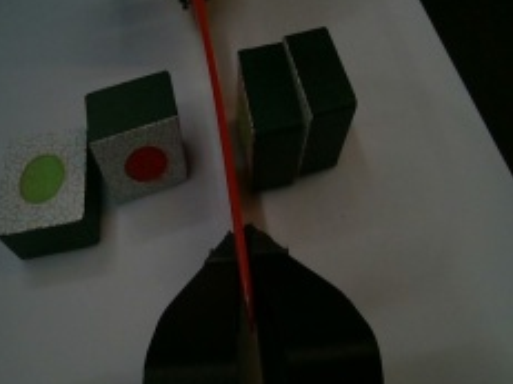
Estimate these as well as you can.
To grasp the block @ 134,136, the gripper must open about 0.034m.
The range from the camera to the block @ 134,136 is 0.131m.
